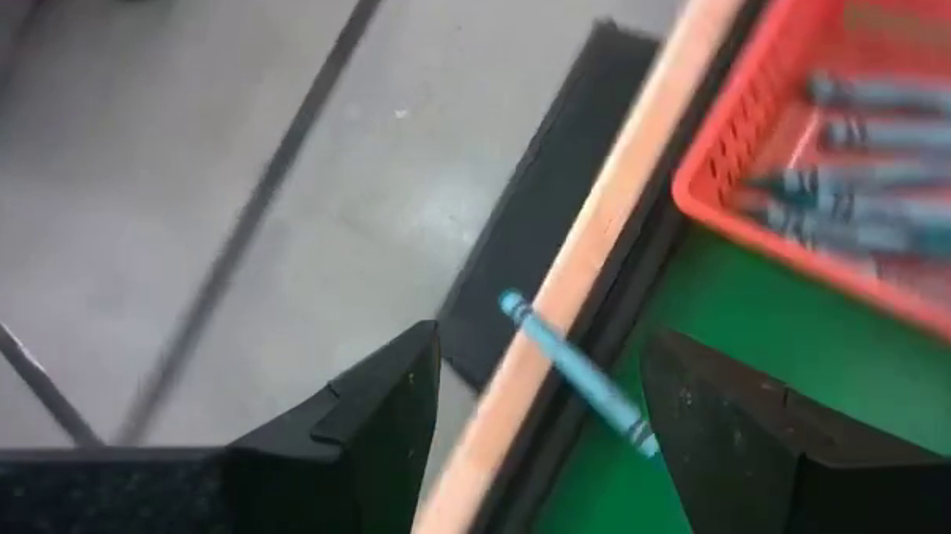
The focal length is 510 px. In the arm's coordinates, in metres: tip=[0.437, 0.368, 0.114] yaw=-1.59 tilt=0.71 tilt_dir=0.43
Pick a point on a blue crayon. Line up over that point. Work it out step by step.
Blue crayon: pixel (590, 381)
Where the gripper would land: (611, 368)
Gap right in the picture: about -0.006 m
Gap up in the picture: about -0.005 m
Picture right, in the arm's axes = (cos(yaw), sin(yaw)) = (cos(-1.59), sin(-1.59)) = (-0.019, -1.000)
Picture up, in the arm's axes = (-sin(yaw), cos(yaw)) = (1.000, -0.019)
Move = gap right * picture right + gap up * picture up = -0.006 * (-0.019, -1.000) + (-0.005) * (1.000, -0.019) = (-0.005, 0.006) m
Target = tip + move = (0.437, 0.368) + (-0.005, 0.006) = (0.432, 0.374) m
Length of the move = sqrt((-0.005)^2 + 0.006^2) = 0.008 m
Lined up already (within 0.02 m)? 0.008 < 0.02, so yes
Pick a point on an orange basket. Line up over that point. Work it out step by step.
Orange basket: pixel (863, 21)
Where the gripper would land: (611, 368)
Gap right in the picture: about 0.102 m
Gap up in the picture: about 0.121 m
Picture right, in the arm's axes = (cos(yaw), sin(yaw)) = (cos(-1.59), sin(-1.59)) = (-0.019, -1.000)
Picture up, in the arm's axes = (-sin(yaw), cos(yaw)) = (1.000, -0.019)
Move = gap right * picture right + gap up * picture up = 0.102 * (-0.019, -1.000) + 0.121 * (1.000, -0.019) = (0.119, -0.104) m
Target = tip + move = (0.437, 0.368) + (0.119, -0.104) = (0.556, 0.264) m
Length of the move = sqrt(0.119^2 + (-0.104)^2) = 0.158 m
Lined up already (within 0.02 m)? 0.158 >= 0.02, so no
